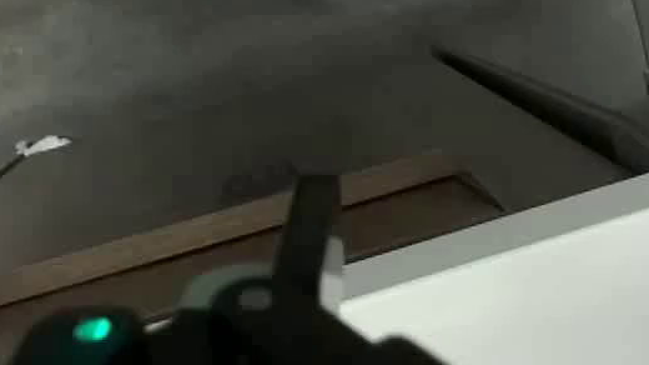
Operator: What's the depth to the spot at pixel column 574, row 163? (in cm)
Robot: 48.8 cm
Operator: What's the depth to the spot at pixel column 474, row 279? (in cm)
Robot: 34.1 cm
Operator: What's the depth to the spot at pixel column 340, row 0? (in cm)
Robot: 117.4 cm
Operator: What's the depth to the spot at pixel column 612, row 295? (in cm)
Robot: 34.5 cm
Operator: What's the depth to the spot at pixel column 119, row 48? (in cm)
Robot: 117.9 cm
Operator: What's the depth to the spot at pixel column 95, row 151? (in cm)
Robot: 103.3 cm
